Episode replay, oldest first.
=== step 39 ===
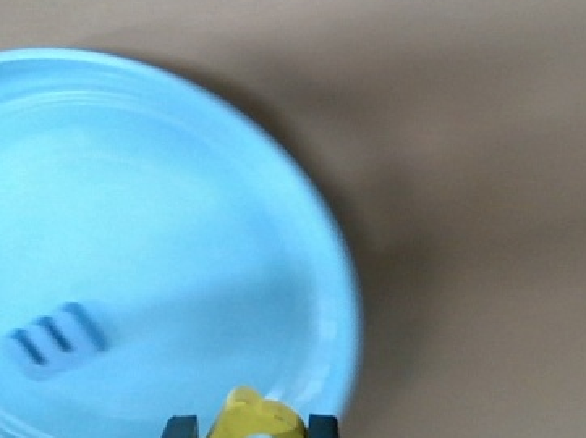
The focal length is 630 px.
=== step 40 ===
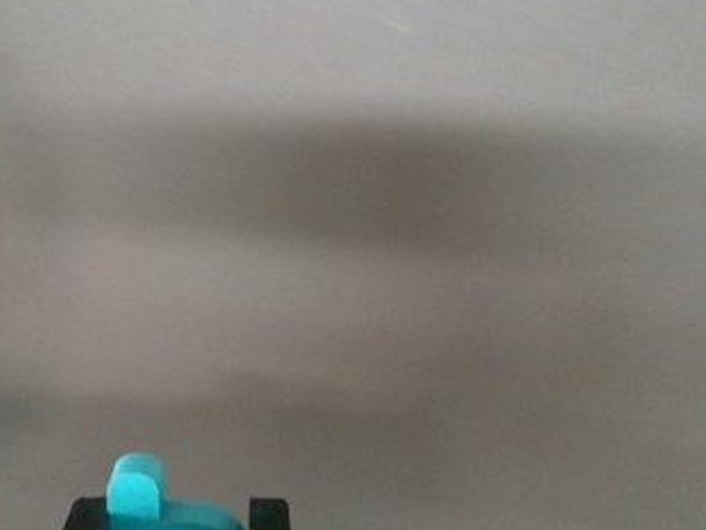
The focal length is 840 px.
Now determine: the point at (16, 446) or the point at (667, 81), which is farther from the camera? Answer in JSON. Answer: {"value": "point at (16, 446)"}
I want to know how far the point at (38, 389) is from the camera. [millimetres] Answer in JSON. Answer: {"value_mm": 235}
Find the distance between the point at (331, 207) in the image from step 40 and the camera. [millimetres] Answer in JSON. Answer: {"value_mm": 219}
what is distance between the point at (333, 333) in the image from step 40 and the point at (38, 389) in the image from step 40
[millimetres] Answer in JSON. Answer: {"value_mm": 88}
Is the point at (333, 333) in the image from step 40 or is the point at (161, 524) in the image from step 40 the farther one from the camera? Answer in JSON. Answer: {"value": "point at (333, 333) in the image from step 40"}
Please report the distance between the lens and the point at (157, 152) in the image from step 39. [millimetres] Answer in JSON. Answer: {"value_mm": 220}
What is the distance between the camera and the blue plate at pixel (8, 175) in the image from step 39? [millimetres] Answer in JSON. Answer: {"value_mm": 228}
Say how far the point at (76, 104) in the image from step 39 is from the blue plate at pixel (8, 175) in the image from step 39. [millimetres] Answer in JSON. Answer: {"value_mm": 41}
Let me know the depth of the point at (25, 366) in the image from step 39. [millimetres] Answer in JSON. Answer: {"value_mm": 254}
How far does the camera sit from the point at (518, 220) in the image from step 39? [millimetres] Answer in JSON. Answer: {"value_mm": 227}
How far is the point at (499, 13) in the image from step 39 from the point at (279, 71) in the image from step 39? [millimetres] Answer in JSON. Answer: {"value_mm": 75}
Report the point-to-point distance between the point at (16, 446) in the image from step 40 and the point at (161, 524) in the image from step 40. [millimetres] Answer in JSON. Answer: {"value_mm": 113}
